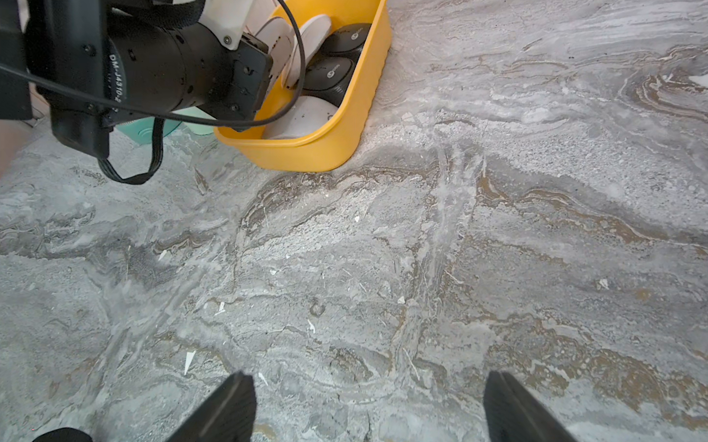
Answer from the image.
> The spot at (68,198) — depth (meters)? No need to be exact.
0.52
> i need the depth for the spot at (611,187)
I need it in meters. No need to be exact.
0.24
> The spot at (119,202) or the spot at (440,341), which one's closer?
spot at (440,341)
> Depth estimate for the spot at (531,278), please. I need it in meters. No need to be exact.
0.24
